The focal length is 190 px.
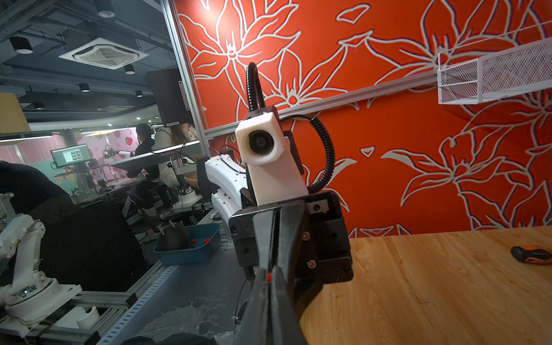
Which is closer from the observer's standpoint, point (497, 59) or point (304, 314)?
point (304, 314)

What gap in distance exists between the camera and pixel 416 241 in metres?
0.569

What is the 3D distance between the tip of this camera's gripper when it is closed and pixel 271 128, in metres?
0.098

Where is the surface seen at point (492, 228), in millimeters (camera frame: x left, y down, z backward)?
(-689, 174, -595)

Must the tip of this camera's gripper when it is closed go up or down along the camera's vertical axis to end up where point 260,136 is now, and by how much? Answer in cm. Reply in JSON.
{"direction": "up", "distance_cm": 7.5}

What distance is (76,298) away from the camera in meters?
0.645

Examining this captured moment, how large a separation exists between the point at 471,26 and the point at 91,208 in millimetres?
1939

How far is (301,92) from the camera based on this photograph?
2.030ft

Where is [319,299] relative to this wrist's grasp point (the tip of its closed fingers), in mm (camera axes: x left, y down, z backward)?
(-118, 245, -369)

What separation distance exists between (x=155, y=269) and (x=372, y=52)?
3.288 feet

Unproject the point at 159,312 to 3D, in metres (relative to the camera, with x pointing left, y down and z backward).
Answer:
(0.306, 0.374, -0.534)

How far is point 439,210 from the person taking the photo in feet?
2.029

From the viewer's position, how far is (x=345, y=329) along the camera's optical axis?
39.0 cm

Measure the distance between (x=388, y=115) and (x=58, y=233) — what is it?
1654 millimetres

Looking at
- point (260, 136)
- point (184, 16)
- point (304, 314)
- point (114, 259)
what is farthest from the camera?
point (114, 259)

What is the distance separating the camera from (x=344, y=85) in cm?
58.8

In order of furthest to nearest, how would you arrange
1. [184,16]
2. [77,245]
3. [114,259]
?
[114,259], [77,245], [184,16]

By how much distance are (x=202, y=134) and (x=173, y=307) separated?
50.6 centimetres

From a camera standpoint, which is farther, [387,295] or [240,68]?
[240,68]

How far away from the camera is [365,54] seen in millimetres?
558

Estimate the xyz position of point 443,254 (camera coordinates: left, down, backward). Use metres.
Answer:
(-0.454, 0.211, -0.504)

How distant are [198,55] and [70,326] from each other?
0.858 metres

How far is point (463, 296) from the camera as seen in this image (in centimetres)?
39.9

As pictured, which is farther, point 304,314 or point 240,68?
point 240,68

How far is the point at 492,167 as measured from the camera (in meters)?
0.560

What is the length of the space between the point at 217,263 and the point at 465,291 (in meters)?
0.665

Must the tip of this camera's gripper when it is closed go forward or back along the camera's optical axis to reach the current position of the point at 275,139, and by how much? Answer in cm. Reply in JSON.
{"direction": "forward", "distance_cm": 5.9}
